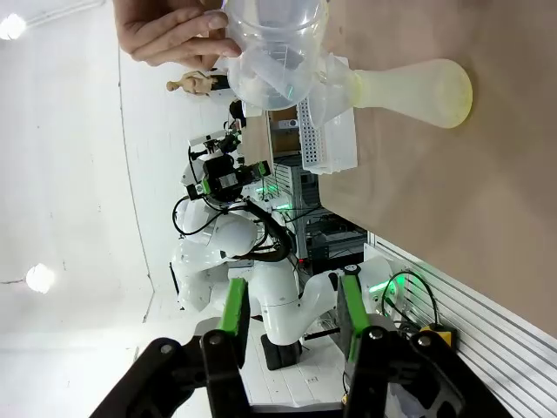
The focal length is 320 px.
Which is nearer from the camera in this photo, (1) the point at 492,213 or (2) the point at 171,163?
(1) the point at 492,213

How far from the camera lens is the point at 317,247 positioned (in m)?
2.084

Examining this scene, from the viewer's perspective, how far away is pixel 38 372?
102.75 inches

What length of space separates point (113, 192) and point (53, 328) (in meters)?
2.221

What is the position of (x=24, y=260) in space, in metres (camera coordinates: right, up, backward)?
(-3.964, -0.730, -3.711)

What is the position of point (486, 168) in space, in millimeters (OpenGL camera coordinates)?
(281, 62, -364)

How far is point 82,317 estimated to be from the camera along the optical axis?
3810 millimetres

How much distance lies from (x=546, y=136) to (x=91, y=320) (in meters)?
4.864

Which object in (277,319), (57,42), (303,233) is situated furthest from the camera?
(57,42)

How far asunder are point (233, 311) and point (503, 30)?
1.402ft

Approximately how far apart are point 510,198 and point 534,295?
0.427 ft

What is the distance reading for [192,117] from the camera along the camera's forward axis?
4.104m

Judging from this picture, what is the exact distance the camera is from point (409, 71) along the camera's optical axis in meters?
0.349

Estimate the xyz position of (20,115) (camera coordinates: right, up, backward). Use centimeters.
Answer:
(-373.4, 141.6, -325.9)

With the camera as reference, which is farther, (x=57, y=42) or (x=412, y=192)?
(x=57, y=42)

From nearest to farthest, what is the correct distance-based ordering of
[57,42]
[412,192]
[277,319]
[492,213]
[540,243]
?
[540,243] < [492,213] < [412,192] < [277,319] < [57,42]

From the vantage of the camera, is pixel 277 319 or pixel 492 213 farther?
pixel 277 319

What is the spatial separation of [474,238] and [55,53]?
16.516 feet

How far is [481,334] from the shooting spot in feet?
1.776

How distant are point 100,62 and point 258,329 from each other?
411.3 centimetres

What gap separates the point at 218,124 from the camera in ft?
13.858

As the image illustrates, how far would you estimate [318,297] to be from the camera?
83.8 cm

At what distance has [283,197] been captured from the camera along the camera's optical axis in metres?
2.090
